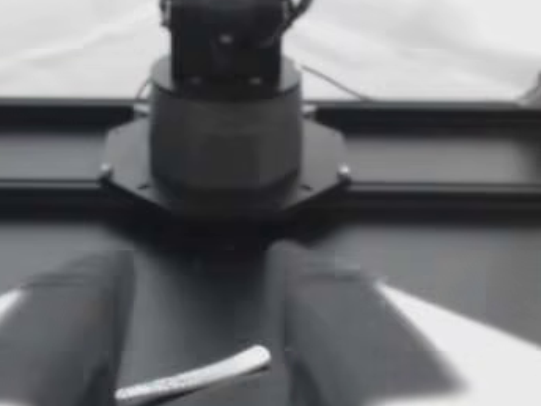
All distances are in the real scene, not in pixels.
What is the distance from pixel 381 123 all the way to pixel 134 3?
329mm

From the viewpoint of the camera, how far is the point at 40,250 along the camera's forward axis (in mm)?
747

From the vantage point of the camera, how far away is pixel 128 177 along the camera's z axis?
0.813 m

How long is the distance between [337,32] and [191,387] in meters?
0.626

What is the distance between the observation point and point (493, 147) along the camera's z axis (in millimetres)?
928

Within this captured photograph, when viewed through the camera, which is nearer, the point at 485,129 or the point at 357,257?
the point at 357,257

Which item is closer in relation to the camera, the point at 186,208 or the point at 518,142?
the point at 186,208

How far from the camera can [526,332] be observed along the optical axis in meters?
0.670

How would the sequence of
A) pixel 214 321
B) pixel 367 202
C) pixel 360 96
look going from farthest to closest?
pixel 360 96
pixel 367 202
pixel 214 321

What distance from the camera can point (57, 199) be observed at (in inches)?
31.99

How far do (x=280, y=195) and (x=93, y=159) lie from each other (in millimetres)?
202

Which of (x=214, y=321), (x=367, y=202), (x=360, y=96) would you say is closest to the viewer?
(x=214, y=321)

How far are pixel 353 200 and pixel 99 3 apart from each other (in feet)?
1.457

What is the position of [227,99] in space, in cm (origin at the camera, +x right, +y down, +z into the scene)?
(-3.2, -7.5, 73.5)

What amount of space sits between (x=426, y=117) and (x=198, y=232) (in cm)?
29.8

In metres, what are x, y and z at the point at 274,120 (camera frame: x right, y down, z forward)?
(0.003, -0.062, 0.753)

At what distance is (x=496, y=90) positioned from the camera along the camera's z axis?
1.080 meters

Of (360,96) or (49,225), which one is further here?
(360,96)

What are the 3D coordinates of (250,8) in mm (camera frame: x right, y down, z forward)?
(-13, -127, 659)

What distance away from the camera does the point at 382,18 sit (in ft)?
3.675

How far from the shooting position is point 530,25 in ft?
3.557

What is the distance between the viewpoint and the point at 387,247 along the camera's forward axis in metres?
0.765

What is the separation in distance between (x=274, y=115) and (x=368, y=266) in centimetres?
13.2
